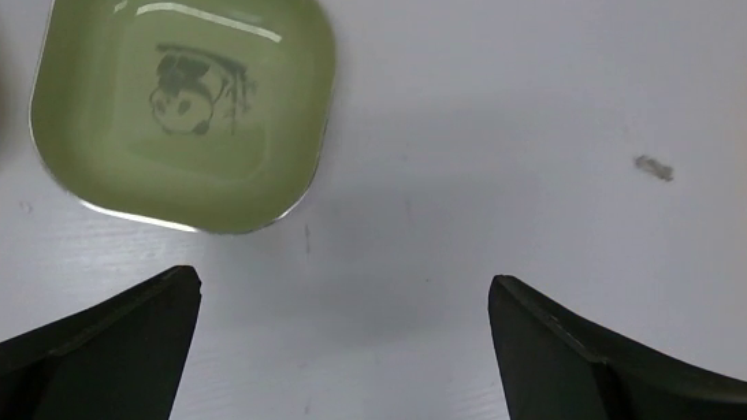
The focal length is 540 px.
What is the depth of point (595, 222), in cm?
35.4
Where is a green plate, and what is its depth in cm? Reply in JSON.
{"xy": [181, 97], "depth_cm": 30.1}
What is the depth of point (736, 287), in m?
0.378
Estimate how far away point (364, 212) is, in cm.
32.4
